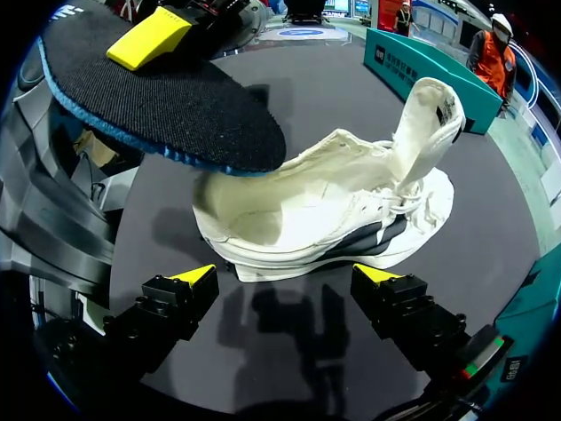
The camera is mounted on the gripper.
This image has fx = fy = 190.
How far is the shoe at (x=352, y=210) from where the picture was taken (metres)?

Looks like 0.106 m.

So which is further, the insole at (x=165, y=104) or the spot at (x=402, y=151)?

Probably the spot at (x=402, y=151).

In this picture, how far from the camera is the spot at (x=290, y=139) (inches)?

Approximately 11.3 in.

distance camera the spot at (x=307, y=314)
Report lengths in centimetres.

17.3 cm.

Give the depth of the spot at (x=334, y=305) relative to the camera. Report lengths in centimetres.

Approximately 17.4 cm.

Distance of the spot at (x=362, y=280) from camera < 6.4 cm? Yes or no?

No

